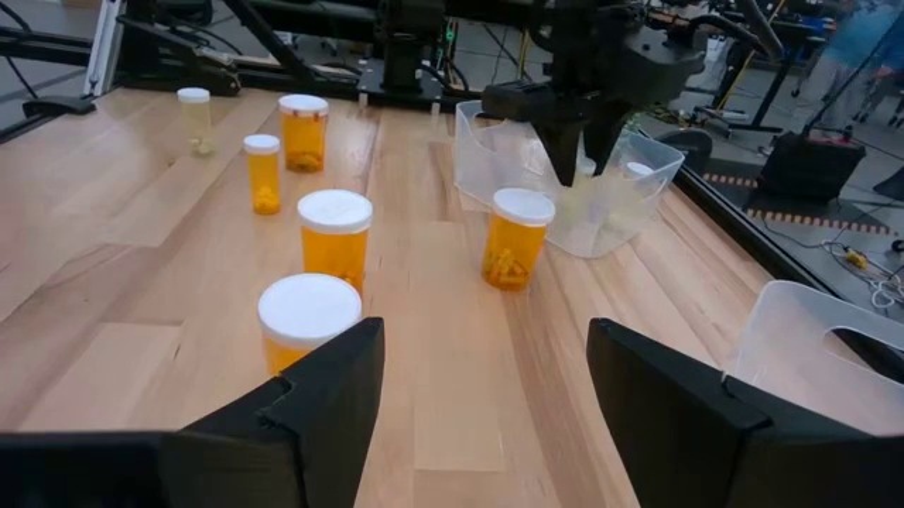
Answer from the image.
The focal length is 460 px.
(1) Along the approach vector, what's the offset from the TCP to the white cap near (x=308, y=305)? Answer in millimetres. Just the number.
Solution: 96
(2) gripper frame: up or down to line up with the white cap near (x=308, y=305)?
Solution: down
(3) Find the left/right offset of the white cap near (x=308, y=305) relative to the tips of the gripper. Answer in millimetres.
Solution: 77 to the left
